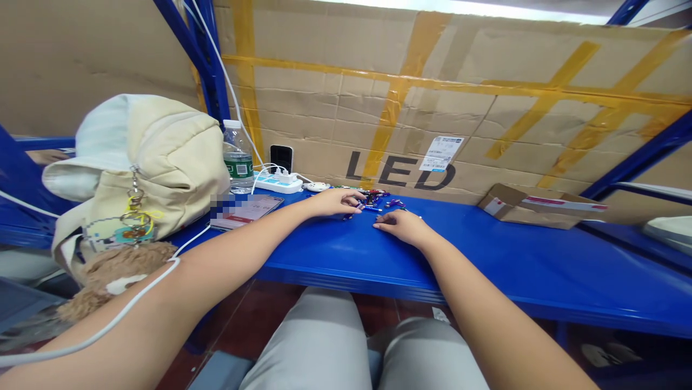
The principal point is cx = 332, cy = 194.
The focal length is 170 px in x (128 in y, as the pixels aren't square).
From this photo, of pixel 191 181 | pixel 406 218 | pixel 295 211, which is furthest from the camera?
pixel 406 218

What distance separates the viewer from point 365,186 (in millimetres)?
585

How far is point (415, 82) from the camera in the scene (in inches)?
15.80

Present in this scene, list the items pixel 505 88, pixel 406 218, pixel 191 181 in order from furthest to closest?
pixel 505 88, pixel 406 218, pixel 191 181

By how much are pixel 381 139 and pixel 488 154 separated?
30.3 centimetres

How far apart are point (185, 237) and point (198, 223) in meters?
0.040

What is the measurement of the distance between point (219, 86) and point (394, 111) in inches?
17.36

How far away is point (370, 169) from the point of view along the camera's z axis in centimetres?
54.8

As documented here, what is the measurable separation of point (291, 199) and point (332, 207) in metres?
0.222

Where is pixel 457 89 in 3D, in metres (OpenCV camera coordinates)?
(0.293, -0.328, 0.400)

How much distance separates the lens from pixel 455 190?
0.564 metres

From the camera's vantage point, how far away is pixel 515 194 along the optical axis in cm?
46.5

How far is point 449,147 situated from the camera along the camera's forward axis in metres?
0.481

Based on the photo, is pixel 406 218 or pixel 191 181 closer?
pixel 191 181

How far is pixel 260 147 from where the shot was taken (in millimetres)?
528

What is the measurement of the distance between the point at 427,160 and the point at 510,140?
20.2 cm

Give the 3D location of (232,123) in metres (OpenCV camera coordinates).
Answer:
(-0.214, -0.203, 0.366)

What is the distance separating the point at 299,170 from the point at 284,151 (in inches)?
3.92

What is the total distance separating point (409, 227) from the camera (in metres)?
0.305

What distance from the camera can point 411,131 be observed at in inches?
18.29

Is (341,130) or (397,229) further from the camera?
(341,130)

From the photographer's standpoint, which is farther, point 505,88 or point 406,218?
point 505,88

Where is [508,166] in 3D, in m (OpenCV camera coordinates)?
(0.517, -0.113, 0.499)
